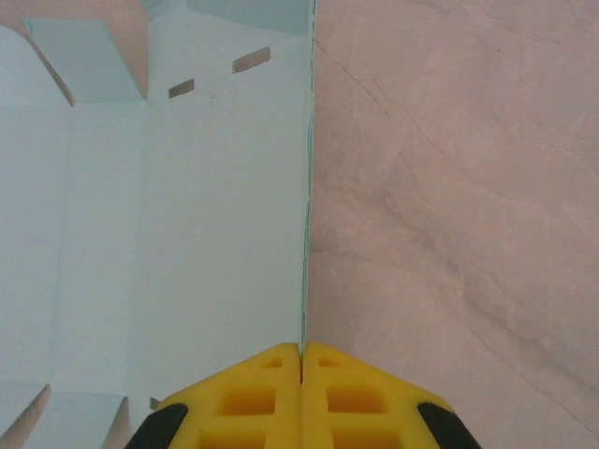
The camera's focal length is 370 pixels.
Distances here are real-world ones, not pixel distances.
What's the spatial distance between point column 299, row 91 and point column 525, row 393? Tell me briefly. Around 18.6 cm, point to point.
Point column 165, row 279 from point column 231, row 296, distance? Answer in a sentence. I'd say 3.4 cm.
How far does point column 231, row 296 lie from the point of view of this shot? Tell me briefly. Around 17.5 cm.
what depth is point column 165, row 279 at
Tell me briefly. Close to 17.8 cm.
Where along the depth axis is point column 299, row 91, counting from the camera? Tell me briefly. Somewhere near 18.5 cm.
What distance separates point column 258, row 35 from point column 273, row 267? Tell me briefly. 12.2 cm or so.
